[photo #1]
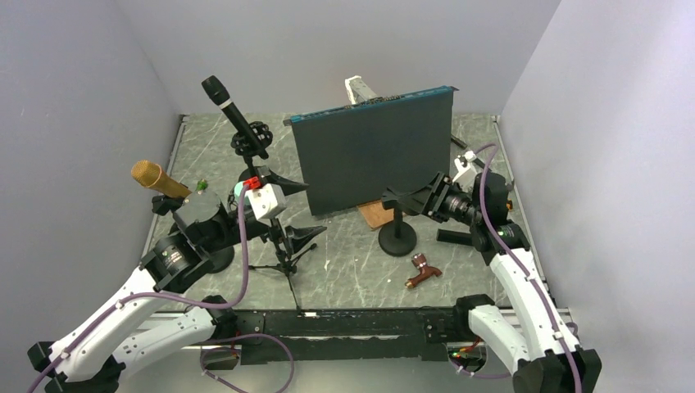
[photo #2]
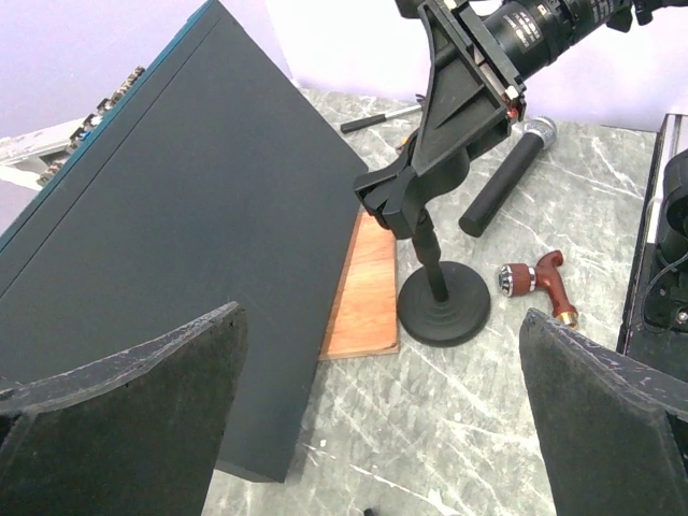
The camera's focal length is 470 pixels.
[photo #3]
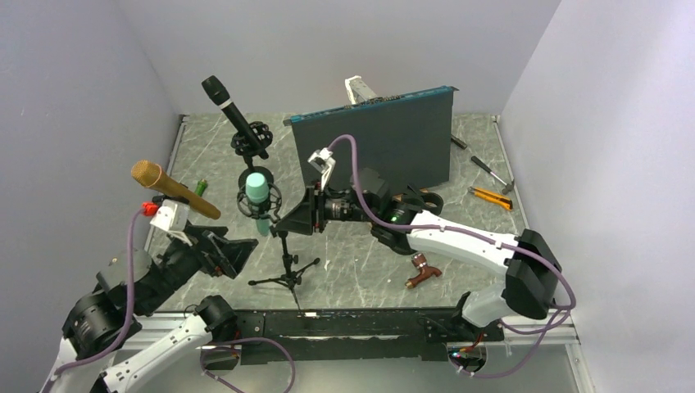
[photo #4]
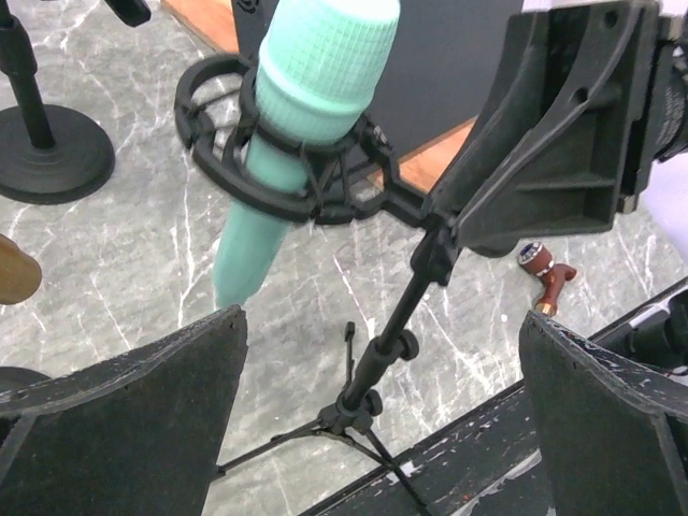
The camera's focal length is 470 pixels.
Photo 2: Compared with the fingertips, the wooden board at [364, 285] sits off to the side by 43 millimeters left.
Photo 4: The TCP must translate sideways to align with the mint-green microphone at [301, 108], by 30 millimeters left.
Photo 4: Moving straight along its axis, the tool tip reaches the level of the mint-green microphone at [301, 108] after 63 millimeters.
